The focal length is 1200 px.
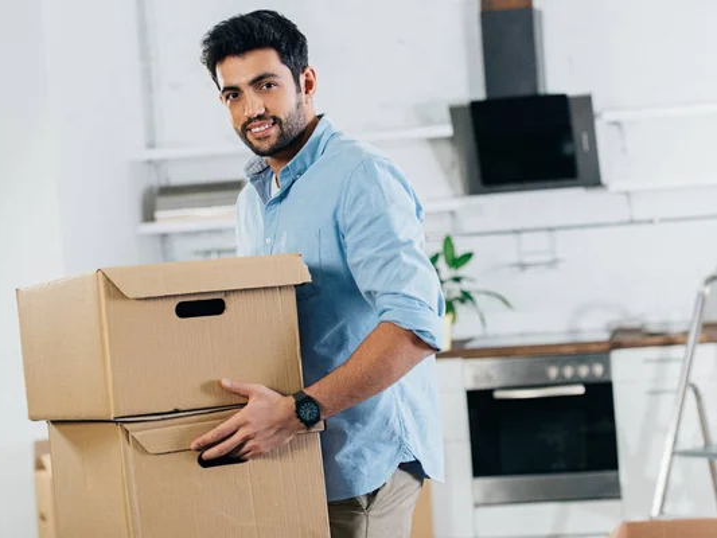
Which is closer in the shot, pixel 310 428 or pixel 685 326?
pixel 310 428

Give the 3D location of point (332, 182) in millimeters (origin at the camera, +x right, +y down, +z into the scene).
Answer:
(-36, -121, 1669)

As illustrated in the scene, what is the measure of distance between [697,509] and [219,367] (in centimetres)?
340

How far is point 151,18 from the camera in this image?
544 centimetres

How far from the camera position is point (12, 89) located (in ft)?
13.5

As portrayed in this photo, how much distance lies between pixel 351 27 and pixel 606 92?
1.15 metres

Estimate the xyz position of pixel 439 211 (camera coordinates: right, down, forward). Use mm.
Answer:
(348, -246, 5162)

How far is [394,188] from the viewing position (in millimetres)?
1651

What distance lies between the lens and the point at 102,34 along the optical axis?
496 centimetres

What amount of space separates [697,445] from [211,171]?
2397mm

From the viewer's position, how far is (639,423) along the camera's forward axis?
4504 millimetres

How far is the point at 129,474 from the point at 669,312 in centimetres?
399

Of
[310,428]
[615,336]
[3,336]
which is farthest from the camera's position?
[615,336]

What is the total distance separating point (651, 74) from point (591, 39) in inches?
11.8

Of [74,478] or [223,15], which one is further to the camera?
[223,15]

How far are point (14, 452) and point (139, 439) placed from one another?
267cm

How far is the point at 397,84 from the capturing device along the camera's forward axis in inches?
207

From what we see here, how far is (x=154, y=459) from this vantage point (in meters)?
1.46

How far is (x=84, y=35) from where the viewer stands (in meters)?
4.70

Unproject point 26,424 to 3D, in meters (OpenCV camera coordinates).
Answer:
(-1.10, 0.51, 3.96)

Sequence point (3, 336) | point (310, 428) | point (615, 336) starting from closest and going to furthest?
point (310, 428)
point (3, 336)
point (615, 336)

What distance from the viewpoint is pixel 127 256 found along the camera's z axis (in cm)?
502

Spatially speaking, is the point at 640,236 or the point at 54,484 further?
the point at 640,236
